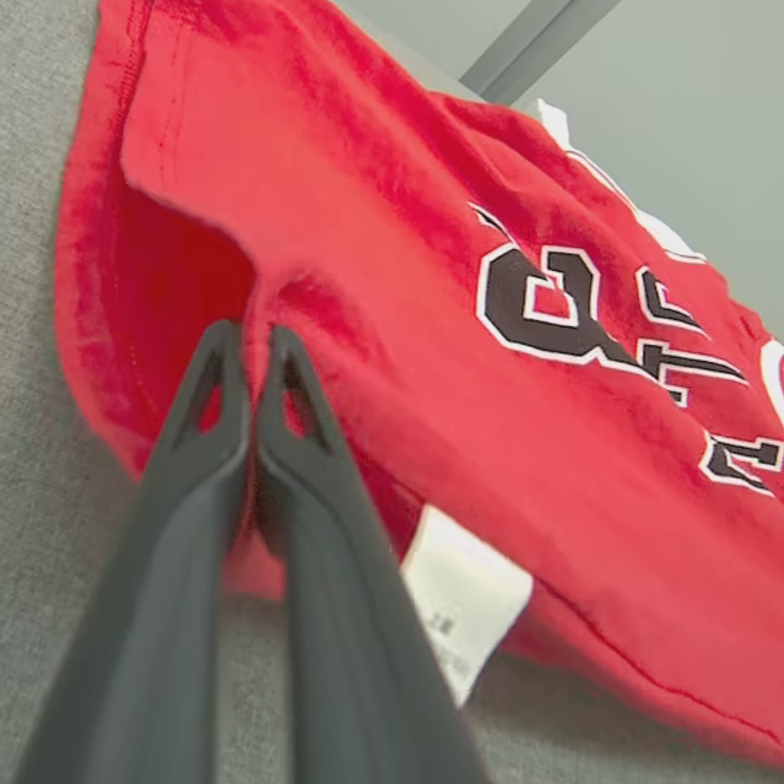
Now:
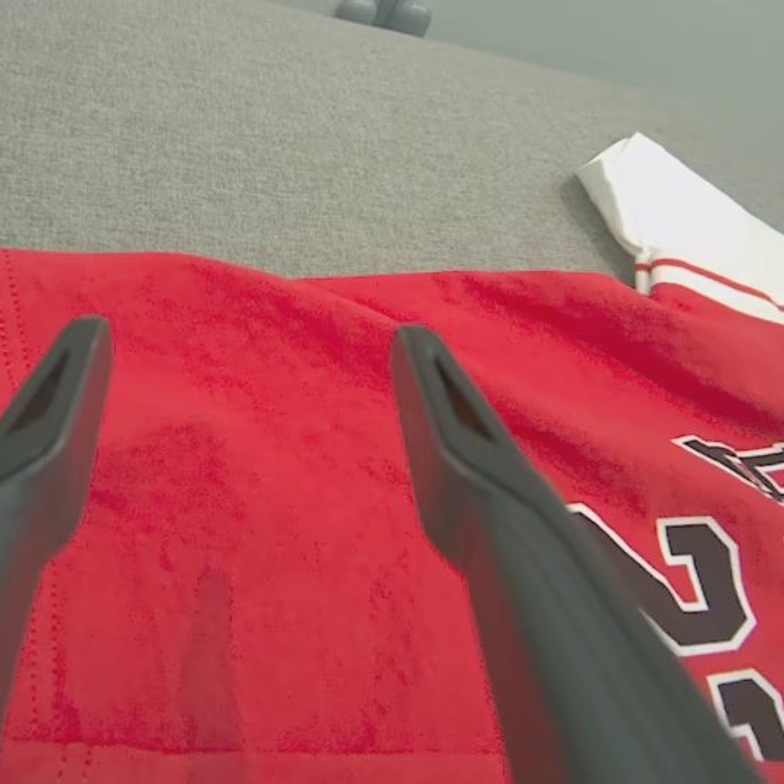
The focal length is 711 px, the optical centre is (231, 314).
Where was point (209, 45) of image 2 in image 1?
[371, 37]
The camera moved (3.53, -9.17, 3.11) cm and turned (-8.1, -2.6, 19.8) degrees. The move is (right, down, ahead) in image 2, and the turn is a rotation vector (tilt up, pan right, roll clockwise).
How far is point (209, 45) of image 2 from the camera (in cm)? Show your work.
In image 1: (371, 37)
Lens distortion: small
With the camera's turn undone = (371, 37) rotated by (8.1, 2.6, -19.8) degrees = (287, -128)
Parallax in y = -128 - 45 = -173 px
Pixels from centre = -128 - 314 = -442 px
Depth = (focal length * move down - pixels from centre * move ahead) / parallax = (711 * (-9.17) - (-442) * 3.11) / (-173) = (-6519.87 - (-1374.62)) / (-173) = -5145.25 / (-173) = 29.7 cm
